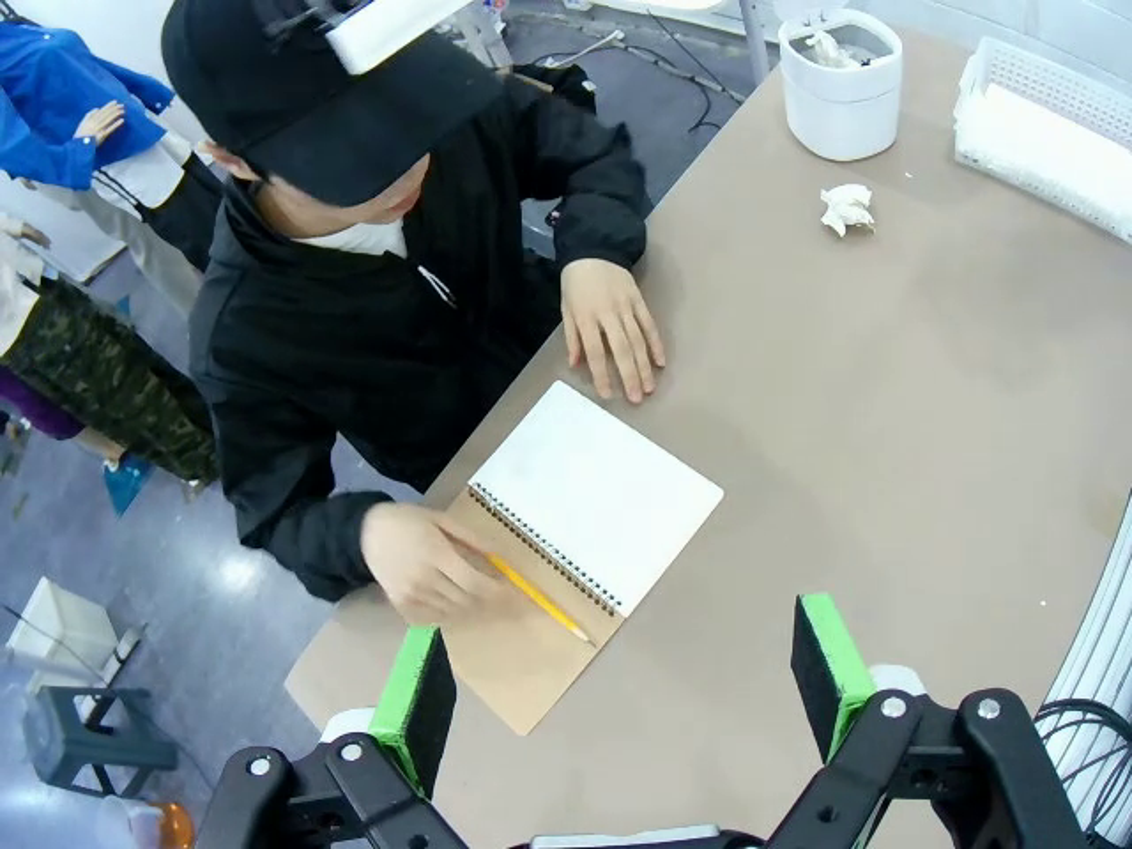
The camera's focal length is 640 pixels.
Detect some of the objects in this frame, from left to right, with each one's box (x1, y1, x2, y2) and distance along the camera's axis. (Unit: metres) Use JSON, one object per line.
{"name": "white box", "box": [7, 577, 119, 692], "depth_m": 1.510}
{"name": "gray plastic stool", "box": [23, 686, 179, 798], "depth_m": 1.172}
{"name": "black cap", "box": [163, 0, 501, 207], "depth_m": 0.312}
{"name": "spiral notebook", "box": [446, 382, 723, 734], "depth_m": 0.583}
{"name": "white trash bin", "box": [775, 0, 904, 161], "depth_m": 0.593}
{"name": "crumpled white paper", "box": [805, 30, 860, 69], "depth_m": 0.582}
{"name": "crumpled white paper", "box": [821, 184, 876, 237], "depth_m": 0.618}

